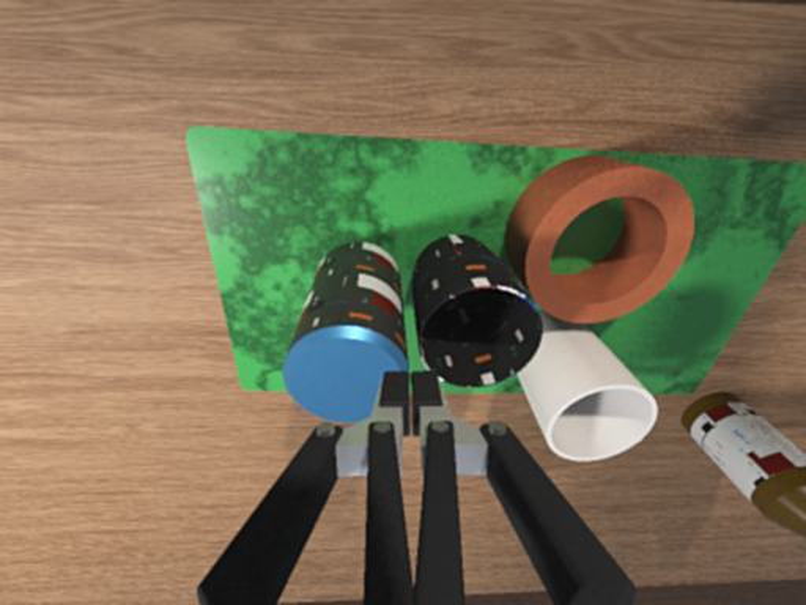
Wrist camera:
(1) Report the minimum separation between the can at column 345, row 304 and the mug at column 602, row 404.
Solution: 108 mm
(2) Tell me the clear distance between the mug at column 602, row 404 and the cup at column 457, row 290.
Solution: 38 mm
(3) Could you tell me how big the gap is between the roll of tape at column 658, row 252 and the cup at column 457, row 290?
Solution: 7 mm
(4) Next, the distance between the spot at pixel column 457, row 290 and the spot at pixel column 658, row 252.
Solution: 153 mm
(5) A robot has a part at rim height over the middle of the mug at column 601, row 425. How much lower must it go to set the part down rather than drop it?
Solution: 96 mm
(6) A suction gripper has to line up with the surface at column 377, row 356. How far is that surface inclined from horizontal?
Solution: 1 degree
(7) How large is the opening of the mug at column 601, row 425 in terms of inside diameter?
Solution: 68 mm
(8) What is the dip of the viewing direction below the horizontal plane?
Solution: 60 degrees
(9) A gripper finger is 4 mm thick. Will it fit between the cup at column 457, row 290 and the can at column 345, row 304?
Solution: Yes
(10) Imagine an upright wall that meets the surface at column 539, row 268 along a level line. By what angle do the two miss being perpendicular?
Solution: 0 degrees
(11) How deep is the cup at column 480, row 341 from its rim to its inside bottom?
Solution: 89 mm
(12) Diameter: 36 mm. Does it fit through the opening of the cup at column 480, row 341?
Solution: Yes
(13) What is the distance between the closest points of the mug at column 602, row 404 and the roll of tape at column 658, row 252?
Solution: 13 mm
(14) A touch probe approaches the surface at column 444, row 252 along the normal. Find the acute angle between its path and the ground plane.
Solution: 3 degrees
